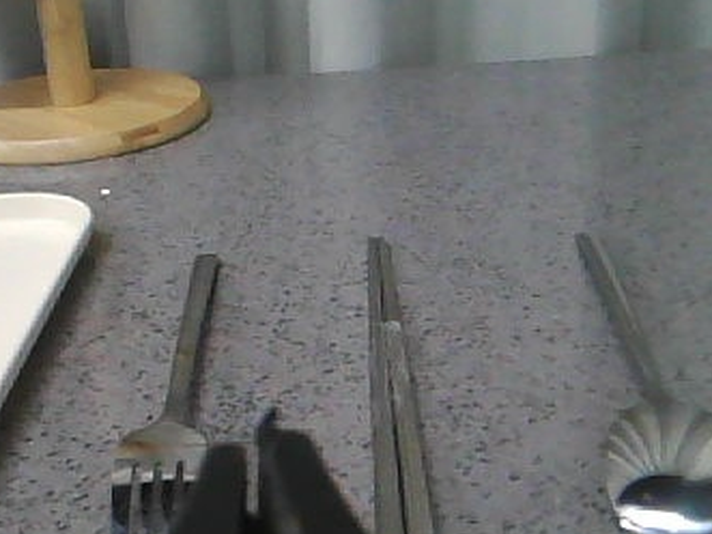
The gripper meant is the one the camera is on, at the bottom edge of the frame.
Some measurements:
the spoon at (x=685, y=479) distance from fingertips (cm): 17.3
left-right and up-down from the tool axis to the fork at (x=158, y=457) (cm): 2.5 to the left / 7.8 down
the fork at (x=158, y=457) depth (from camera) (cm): 26.8
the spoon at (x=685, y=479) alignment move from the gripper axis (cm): 10.2 to the right / 7.4 down
